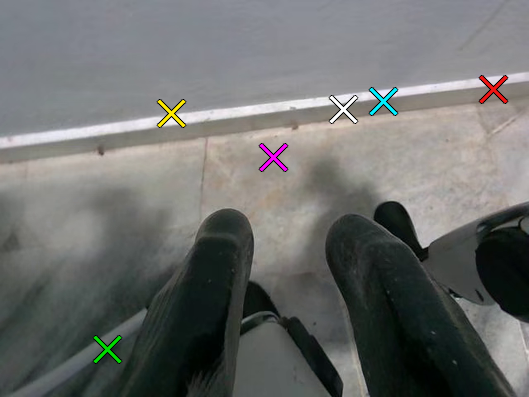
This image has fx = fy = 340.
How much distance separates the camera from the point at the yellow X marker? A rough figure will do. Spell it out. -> fifty-seven centimetres
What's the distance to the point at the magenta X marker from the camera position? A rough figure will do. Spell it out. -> sixty-seven centimetres
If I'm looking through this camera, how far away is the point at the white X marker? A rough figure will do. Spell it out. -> sixty-two centimetres
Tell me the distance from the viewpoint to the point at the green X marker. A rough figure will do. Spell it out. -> fifty-seven centimetres
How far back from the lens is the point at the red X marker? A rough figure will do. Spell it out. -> sixty-three centimetres
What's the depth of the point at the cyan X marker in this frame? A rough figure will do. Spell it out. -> sixty-one centimetres
